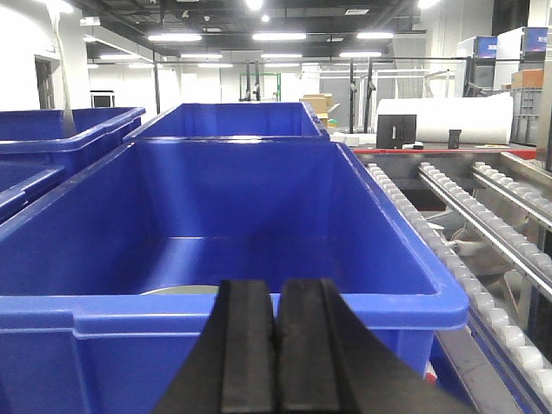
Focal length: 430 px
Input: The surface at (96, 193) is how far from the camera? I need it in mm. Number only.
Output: 537
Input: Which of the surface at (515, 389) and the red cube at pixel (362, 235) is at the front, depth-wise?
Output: not visible
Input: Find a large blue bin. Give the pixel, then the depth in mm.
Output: (184, 306), 269 mm
